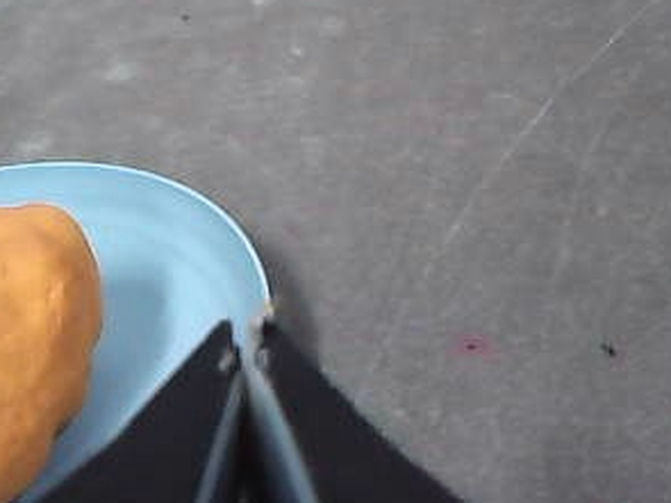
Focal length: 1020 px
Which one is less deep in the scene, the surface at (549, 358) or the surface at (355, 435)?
The surface at (355, 435).

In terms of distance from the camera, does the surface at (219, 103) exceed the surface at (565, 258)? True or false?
True.

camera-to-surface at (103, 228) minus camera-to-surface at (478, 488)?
9.0 centimetres.

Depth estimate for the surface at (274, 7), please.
49.8 centimetres.

